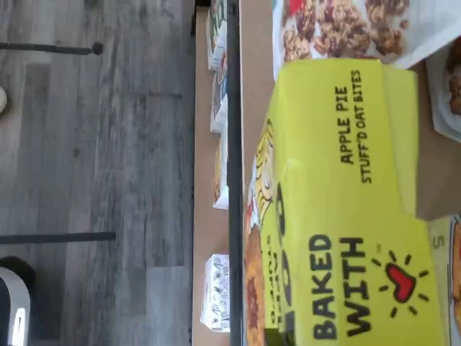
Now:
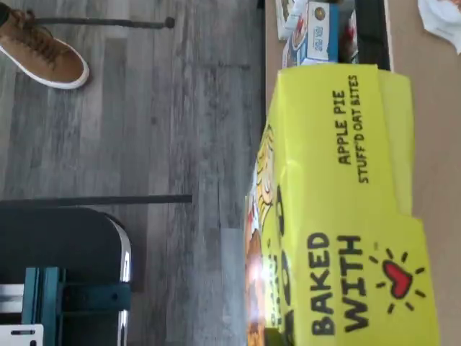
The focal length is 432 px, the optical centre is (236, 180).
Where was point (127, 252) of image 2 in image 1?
[20, 308]
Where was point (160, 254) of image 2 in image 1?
[79, 297]
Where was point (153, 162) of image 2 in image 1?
[75, 197]
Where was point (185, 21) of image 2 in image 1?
[114, 47]
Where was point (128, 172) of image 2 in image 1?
[46, 208]
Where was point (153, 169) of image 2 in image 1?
[74, 204]
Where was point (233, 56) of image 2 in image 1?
[165, 85]
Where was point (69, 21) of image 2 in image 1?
out of view
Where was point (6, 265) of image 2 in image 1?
out of view
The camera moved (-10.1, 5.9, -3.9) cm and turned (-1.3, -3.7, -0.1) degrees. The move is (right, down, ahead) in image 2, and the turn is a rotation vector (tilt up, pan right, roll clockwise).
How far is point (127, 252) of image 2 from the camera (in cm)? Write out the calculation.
Match in image 1: (20, 308)
Lens distortion: small
Without the rotation = (20, 308) rotated by (1.3, 3.7, 0.1) degrees = (55, 294)
Parallax in x = 55 - 127 = -72 px
Pixels from centre = 55 - 236 = -181 px
Depth = (focal length * move right - pixels from centre * move ahead) / parallax = (432 * (-10.1) - (-181) * (-3.9)) / (-72) = (-4363.2 - 705.9) / (-72) = -5069.1 / (-72) = 70.4 cm
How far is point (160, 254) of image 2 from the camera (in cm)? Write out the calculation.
Match in image 1: (79, 297)
Lens distortion: small
Without the rotation = (79, 297) rotated by (1.3, 3.7, 0.1) degrees = (111, 284)
Parallax in x = 111 - 160 = -49 px
Pixels from centre = 111 - 236 = -125 px
Depth = (focal length * move right - pixels from centre * move ahead) / parallax = (432 * (-10.1) - (-125) * (-3.9)) / (-49) = (-4363.2 - 487.5) / (-49) = -4850.7 / (-49) = 99.0 cm
